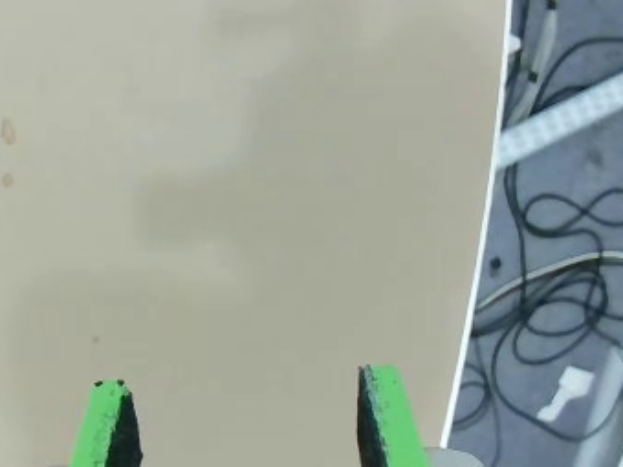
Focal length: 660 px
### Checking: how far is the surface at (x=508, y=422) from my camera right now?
143.5 cm

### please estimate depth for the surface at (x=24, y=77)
26.4 cm

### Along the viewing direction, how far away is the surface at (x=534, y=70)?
119.2 cm

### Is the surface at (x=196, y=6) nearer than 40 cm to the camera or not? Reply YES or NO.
YES

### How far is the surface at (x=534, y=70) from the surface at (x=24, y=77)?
110.4 cm

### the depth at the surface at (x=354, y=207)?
30.3 cm

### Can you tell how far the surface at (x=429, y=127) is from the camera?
29.5 cm

